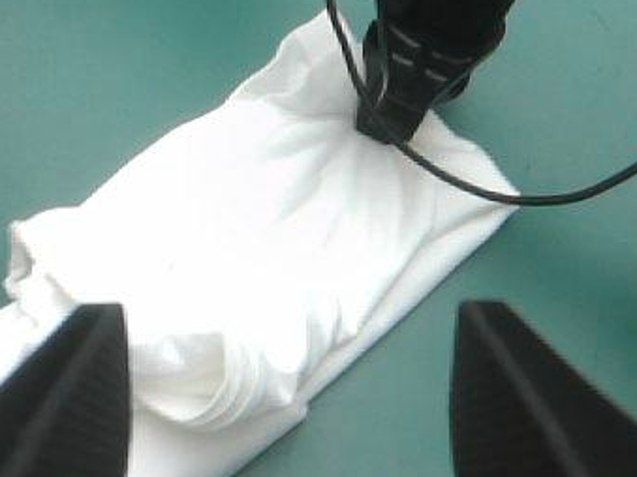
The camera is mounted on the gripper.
Quick one: depth of the white cloth at (265, 239) (centimetres)? Round it.
Answer: Along the camera's viewing axis, the white cloth at (265, 239) is 48 cm out.
left or right of the jaws: the white cloth at (265, 239)
Answer: The white cloth at (265, 239) is positioned to the gripper's left.
